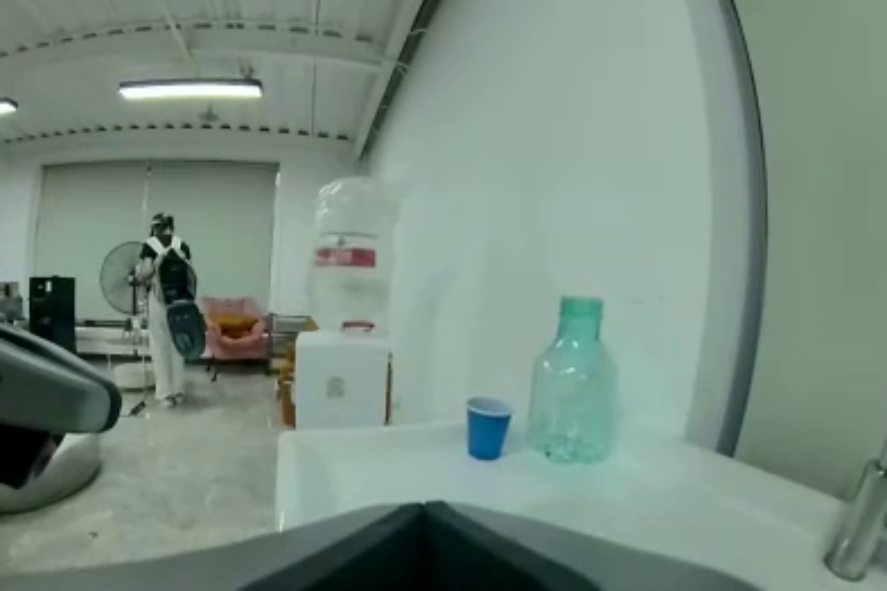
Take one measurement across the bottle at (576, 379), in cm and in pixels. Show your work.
Actual size ≈ 11.6 cm
Endpoints: (533, 376), (614, 383)
Size in pixels = √((614 − 533)² + (383 − 376)²) = 81 px
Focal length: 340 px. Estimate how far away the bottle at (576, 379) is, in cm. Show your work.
Distance = focal length × actual size ÷ size in pixels = 340 × 11.6 ÷ 81 = 48.7 cm
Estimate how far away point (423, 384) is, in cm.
153.8
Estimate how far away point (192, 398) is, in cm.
266.3
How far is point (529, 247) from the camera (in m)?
0.795
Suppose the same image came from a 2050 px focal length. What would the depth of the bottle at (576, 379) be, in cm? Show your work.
Distance = focal length × actual size ÷ size in pixels = 2050 × 11.6 ÷ 81 = 293.6 cm
